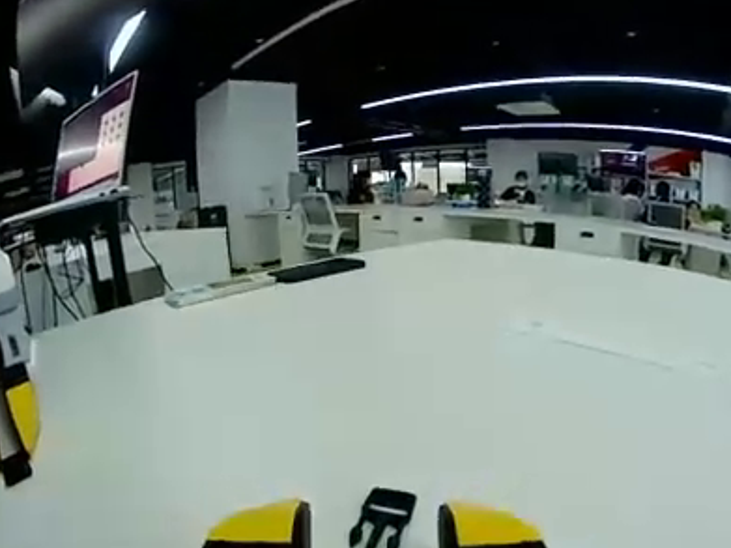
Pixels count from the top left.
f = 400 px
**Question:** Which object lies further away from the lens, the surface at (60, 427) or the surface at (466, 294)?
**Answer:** surface at (466, 294)

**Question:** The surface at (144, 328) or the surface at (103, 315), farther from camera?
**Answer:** surface at (103, 315)

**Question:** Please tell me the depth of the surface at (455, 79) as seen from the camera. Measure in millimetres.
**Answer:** 4510

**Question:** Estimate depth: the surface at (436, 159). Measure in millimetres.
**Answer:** 5024

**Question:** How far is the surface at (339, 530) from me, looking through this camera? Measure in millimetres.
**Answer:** 119

